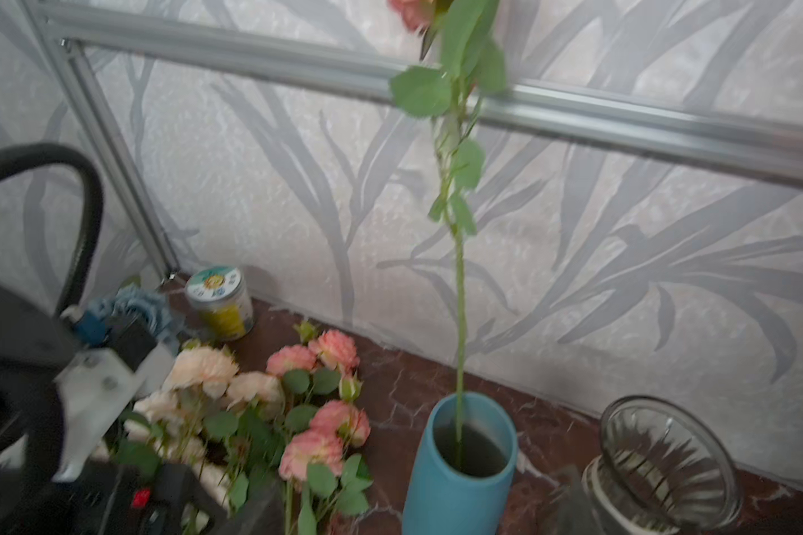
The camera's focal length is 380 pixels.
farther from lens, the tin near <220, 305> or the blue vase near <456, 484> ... tin
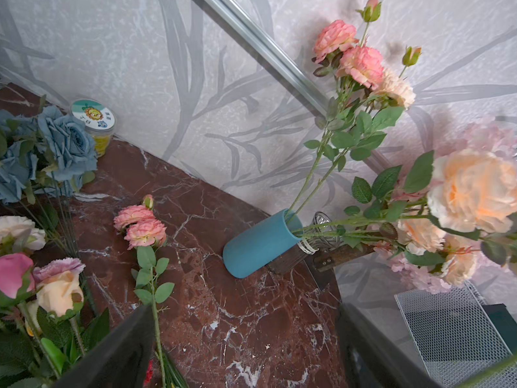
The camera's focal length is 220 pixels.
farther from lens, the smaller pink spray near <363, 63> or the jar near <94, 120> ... jar
